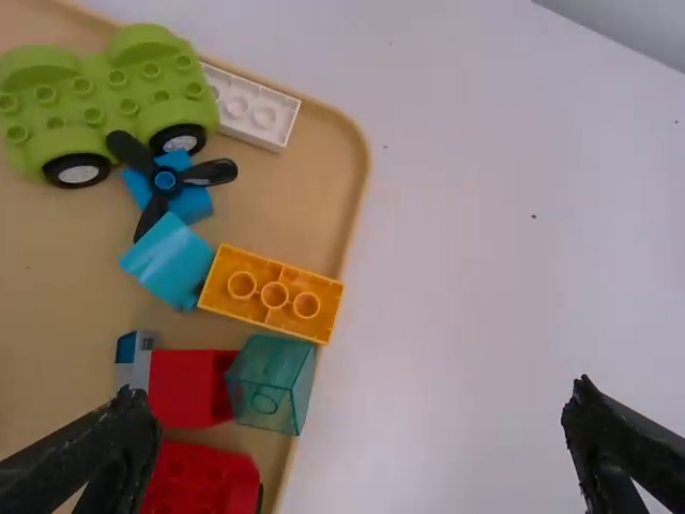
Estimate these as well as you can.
What's the remaining forward stroke to the black propeller seen at column 167, row 182? Round it.
=> 12 cm
Is 6 cm more than the distance from the fingertips to the teal block seen at column 270, row 379? True or false?
=> false
Does the extended centerline of the gripper come within 4 cm of the black propeller seen at column 167, row 182? True or false?
=> false
